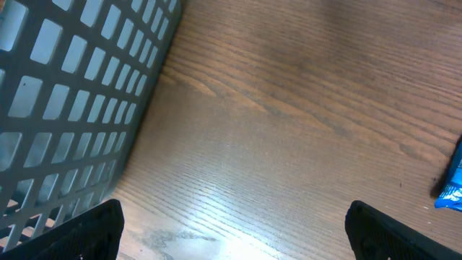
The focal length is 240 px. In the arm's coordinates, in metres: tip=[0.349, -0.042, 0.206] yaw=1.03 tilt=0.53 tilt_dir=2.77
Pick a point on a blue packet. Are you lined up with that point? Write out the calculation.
Blue packet: pixel (450, 198)
Going straight down, the gripper lands at: (248, 166)
Error right in the picture ~ 0.233 m
Error up in the picture ~ -0.032 m
Picture right, in the arm's axes = (cos(yaw), sin(yaw)) = (cos(1.03), sin(1.03)) = (0.515, 0.857)
Picture up, in the arm's axes = (-sin(yaw), cos(yaw)) = (-0.857, 0.515)
Move = error right * picture right + error up * picture up = 0.233 * (0.515, 0.857) + (-0.032) * (-0.857, 0.515) = (0.147, 0.183) m
New position = tip + move = (0.349, -0.042) + (0.147, 0.183) = (0.496, 0.141) m
Length of the move = sqrt(0.147**2 + 0.183**2) = 0.235 m
Lined up (within 0.02 m)? 0.235 >= 0.02, so no
